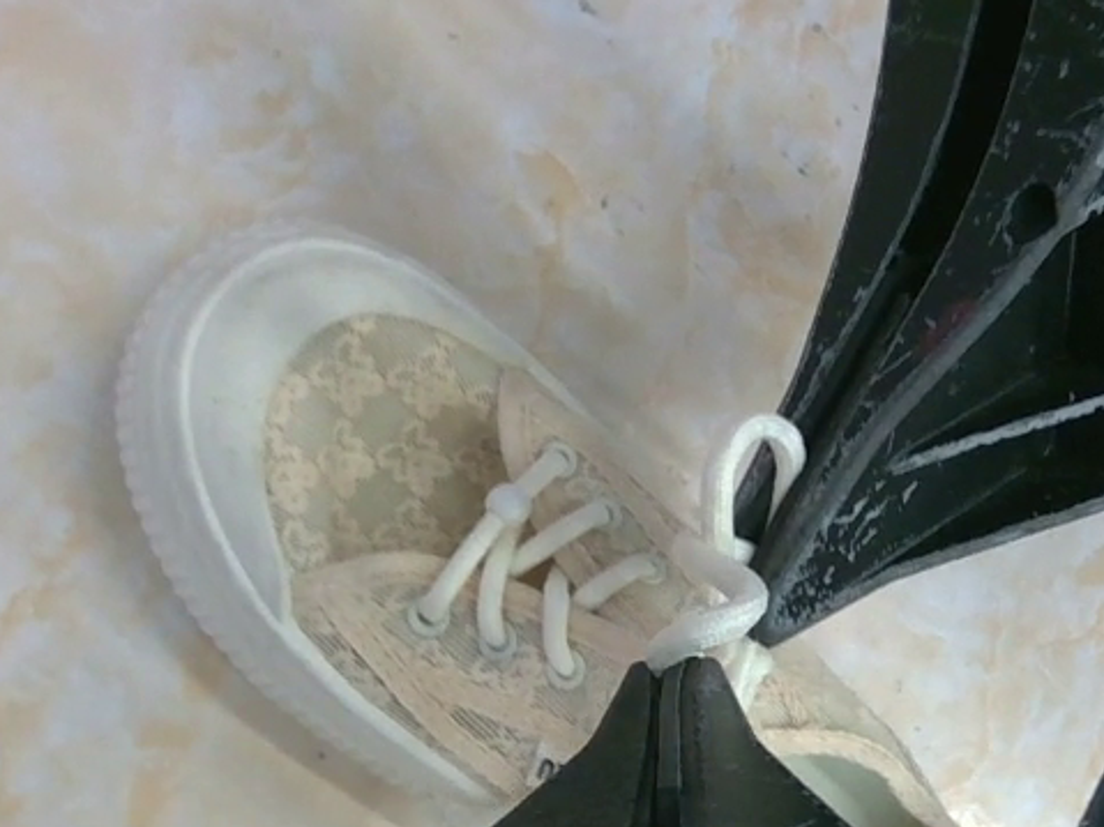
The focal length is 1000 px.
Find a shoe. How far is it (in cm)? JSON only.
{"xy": [434, 565], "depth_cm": 21.4}
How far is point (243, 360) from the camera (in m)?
0.200
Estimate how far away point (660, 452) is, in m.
0.296
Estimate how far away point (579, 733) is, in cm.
21.4
